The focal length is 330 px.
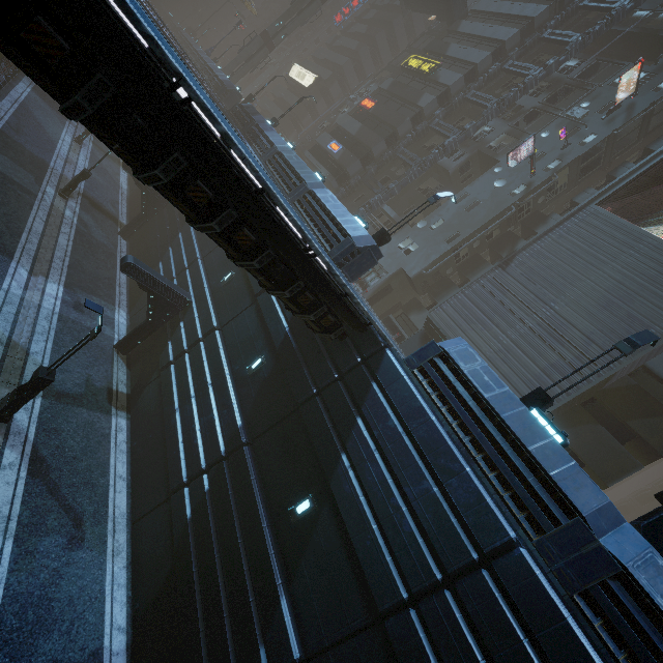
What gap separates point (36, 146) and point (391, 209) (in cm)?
2773

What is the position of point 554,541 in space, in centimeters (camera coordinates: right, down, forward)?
(483, 454, 717)

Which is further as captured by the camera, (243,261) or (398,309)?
(398,309)

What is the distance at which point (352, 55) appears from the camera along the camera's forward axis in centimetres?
5091

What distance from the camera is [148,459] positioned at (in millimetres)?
13875

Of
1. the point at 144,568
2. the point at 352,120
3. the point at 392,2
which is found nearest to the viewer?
the point at 144,568

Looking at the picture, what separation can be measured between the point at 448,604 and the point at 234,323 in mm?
12369

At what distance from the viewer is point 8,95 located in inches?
951

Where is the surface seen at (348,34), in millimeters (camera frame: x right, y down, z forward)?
(2770, -48095, 53719)

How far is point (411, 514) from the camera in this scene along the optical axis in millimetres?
8461

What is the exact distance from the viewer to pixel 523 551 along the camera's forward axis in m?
7.02

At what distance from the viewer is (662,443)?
17.0m

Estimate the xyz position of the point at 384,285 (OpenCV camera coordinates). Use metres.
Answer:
(4.66, -4.03, 28.95)

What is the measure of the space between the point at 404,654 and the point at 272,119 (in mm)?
35117

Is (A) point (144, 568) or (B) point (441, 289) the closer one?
(A) point (144, 568)

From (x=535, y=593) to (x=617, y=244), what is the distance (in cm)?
2076

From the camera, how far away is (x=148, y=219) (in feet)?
82.2

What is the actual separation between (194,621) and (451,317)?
65.0 ft

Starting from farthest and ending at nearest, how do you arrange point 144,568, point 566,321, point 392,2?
point 392,2
point 566,321
point 144,568

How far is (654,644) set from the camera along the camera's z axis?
6113 millimetres

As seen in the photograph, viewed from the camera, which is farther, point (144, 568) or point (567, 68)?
point (567, 68)

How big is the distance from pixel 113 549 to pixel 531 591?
13.0m

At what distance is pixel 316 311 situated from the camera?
991 cm
